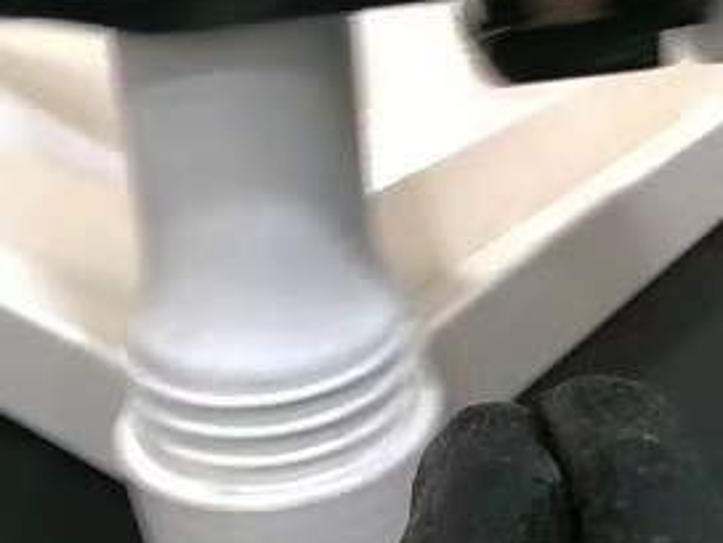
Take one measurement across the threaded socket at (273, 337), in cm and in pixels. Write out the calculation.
Physical size ≈ 4.1 cm
Edge pixels: (130, 353), (410, 322)
Size in pixels = √((410 - 130)² + (353 - 322)²) = 282 px
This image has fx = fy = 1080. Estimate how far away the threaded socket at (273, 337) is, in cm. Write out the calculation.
Depth = focal length × physical size / size in pixels = 1080 × 4.1 / 282 = 15.7 cm
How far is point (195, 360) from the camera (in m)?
0.15
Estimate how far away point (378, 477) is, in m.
0.16
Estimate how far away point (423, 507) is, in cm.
7.9
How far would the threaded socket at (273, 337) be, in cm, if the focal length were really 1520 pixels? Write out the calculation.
Depth = focal length × physical size / size in pixels = 1520 × 4.1 / 282 = 22.1 cm
